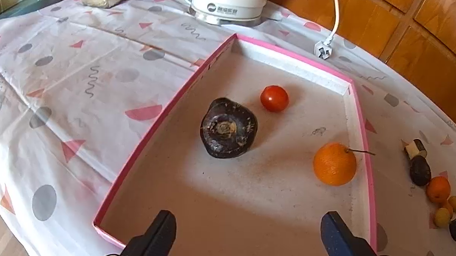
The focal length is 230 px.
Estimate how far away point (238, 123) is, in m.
0.184
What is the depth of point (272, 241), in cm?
16.0
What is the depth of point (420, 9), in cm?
31.6
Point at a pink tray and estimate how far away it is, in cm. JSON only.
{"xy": [248, 214], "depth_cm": 17.0}
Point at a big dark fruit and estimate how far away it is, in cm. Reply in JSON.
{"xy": [229, 127], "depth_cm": 18.4}
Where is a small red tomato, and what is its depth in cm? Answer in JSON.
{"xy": [273, 98], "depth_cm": 23.4}
